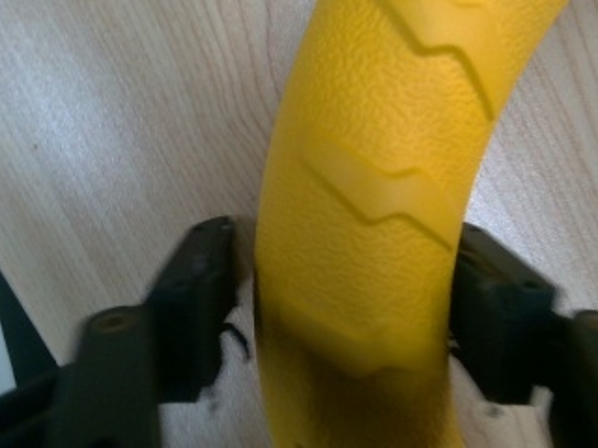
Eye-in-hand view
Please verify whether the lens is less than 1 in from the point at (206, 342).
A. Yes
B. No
B.

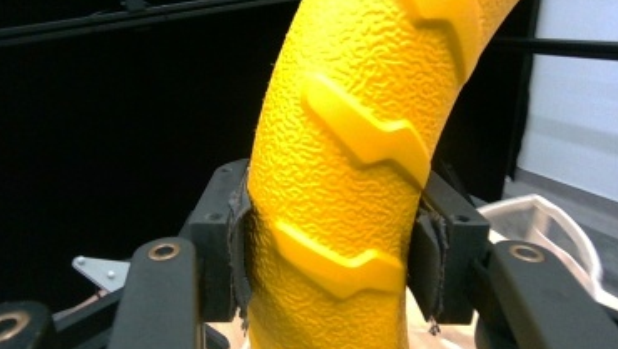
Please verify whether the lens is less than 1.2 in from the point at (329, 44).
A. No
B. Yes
A.

